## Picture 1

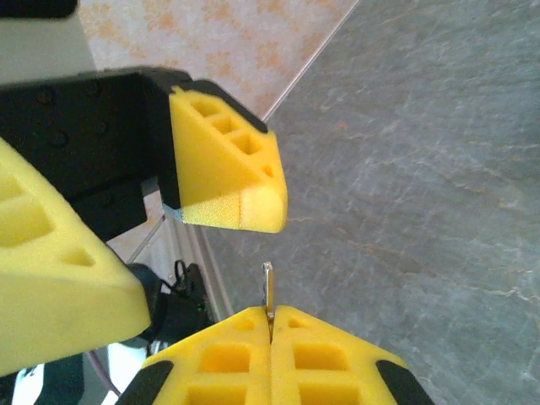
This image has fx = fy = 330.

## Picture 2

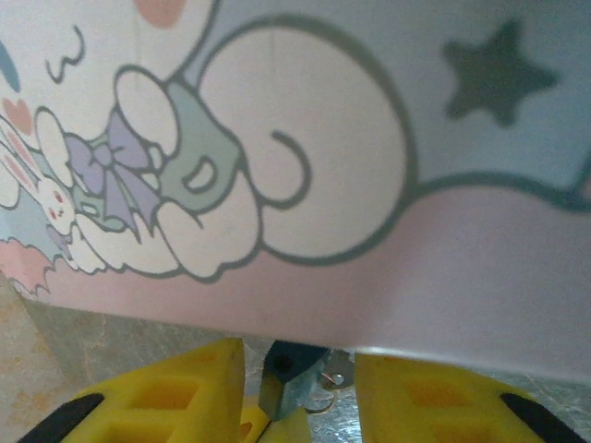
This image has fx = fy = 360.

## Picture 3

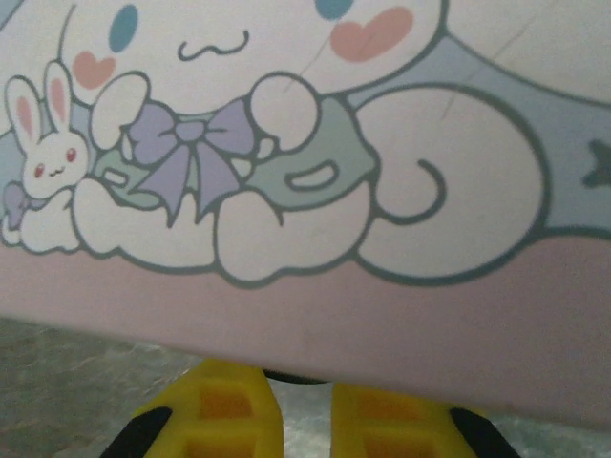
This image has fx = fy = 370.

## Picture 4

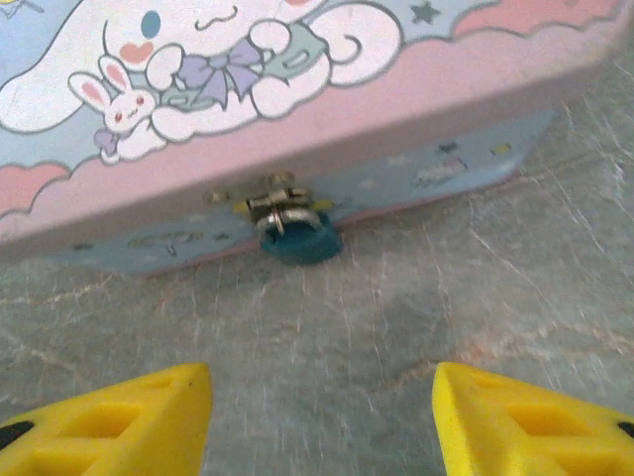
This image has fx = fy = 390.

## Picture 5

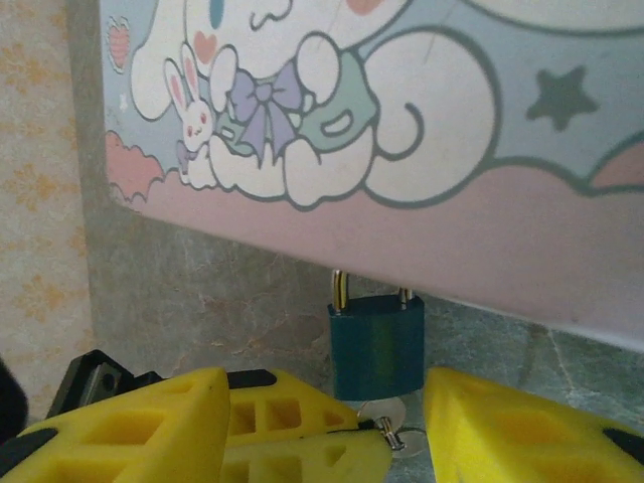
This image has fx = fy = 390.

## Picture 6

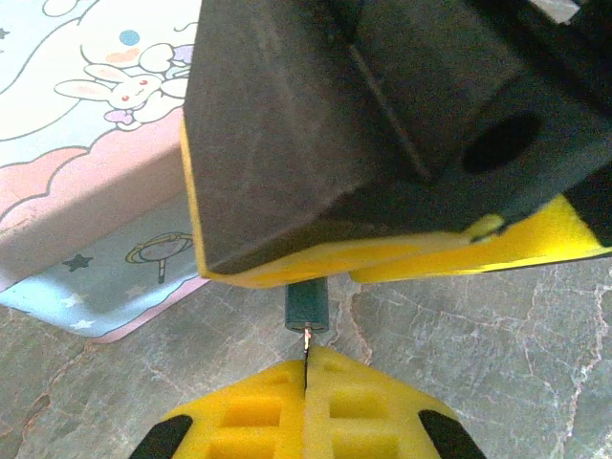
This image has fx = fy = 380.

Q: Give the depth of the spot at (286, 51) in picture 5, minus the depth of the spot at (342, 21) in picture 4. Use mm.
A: -24 millimeters.
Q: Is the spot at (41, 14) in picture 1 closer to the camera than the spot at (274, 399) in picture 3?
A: No.
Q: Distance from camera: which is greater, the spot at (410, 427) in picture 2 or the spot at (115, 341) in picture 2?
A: The spot at (115, 341) in picture 2.
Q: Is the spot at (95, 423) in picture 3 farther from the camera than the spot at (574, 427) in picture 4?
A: Yes.
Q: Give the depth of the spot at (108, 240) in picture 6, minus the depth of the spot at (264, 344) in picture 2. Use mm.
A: -87 millimeters.
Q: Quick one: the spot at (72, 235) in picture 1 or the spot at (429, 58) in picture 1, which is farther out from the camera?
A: The spot at (429, 58) in picture 1.
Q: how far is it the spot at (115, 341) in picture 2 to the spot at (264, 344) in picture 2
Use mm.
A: Around 187 millimeters.
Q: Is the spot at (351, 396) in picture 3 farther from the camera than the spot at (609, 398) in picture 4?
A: No.
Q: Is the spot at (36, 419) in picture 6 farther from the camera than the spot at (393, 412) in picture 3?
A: Yes.
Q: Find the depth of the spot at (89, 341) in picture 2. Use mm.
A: Around 343 millimeters.
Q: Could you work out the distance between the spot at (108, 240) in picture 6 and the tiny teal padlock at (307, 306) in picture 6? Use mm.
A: Around 52 millimeters.
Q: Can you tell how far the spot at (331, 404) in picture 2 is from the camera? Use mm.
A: Around 162 millimeters.
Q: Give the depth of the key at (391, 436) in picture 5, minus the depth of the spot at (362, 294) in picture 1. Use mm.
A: -204 millimeters.
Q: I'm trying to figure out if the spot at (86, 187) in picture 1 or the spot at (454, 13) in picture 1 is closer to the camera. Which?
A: The spot at (86, 187) in picture 1.
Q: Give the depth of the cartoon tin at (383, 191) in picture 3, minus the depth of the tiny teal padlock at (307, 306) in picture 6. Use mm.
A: -40 millimeters.
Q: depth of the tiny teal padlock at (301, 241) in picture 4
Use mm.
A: Around 128 millimeters.
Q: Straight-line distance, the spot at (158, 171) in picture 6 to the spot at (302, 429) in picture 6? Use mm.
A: Around 63 millimeters.
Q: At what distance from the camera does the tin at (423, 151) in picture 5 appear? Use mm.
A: Around 47 millimeters.
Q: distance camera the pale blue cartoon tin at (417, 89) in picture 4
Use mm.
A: Around 79 millimeters.
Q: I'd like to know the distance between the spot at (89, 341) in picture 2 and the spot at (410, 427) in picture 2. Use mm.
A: Around 372 millimeters.
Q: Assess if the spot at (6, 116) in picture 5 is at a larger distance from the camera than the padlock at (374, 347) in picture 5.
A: Yes.
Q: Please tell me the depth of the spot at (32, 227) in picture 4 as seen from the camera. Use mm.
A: Around 92 millimeters.
